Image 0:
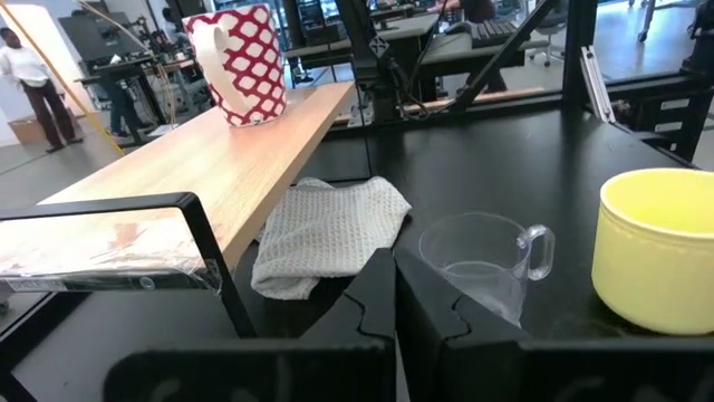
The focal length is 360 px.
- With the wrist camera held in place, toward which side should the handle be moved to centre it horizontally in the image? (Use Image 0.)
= right
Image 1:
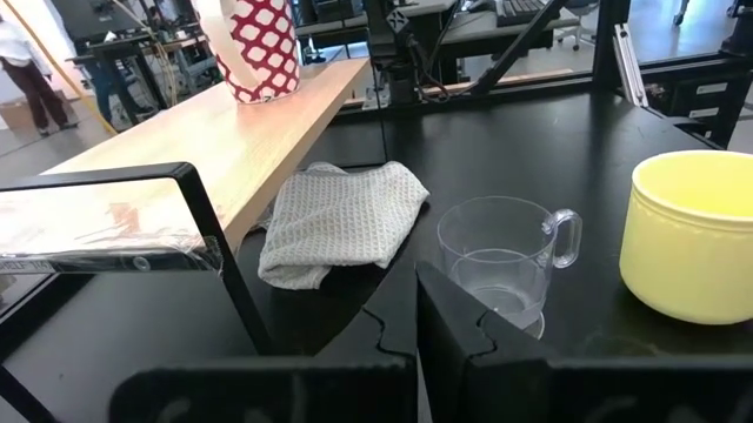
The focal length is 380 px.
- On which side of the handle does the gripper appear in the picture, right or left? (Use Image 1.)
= left
